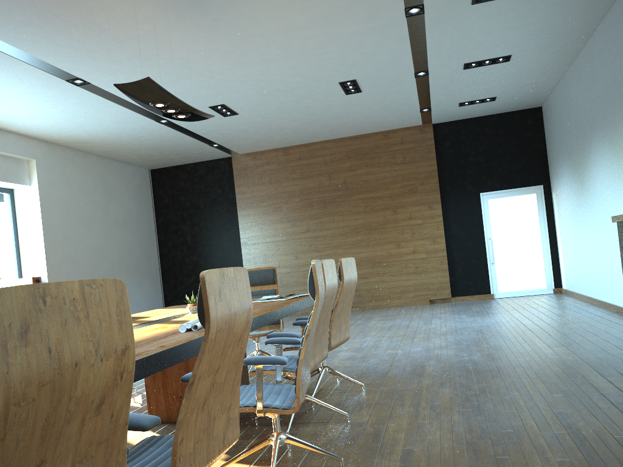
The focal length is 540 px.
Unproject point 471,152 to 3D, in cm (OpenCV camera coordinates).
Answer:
(326, -215, 1100)

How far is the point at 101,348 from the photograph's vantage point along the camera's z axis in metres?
1.18

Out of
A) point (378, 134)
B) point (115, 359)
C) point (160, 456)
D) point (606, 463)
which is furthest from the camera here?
point (378, 134)

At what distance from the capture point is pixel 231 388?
215 centimetres

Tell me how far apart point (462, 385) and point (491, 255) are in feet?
23.4

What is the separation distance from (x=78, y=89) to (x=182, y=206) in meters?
5.53

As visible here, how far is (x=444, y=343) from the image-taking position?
637 centimetres

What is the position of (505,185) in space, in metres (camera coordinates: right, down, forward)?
(3.91, -1.48, 10.85)

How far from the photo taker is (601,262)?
7836mm

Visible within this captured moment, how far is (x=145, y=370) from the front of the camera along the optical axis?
2185 millimetres

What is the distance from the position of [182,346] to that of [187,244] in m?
10.3

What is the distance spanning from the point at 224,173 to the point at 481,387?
9.18 meters

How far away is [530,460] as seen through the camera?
2718 mm

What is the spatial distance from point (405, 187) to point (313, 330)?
8.75m

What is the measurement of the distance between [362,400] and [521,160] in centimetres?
819

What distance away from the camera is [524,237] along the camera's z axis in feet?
35.5

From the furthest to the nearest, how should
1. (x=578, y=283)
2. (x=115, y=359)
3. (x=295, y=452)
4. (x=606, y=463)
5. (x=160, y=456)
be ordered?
(x=578, y=283)
(x=295, y=452)
(x=606, y=463)
(x=160, y=456)
(x=115, y=359)

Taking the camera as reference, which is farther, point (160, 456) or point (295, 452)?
point (295, 452)

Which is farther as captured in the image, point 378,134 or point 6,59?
point 378,134

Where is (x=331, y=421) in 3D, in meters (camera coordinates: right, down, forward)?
(0.14, 1.13, 3.75)

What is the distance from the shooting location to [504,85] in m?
8.98

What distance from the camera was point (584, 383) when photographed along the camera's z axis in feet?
13.1
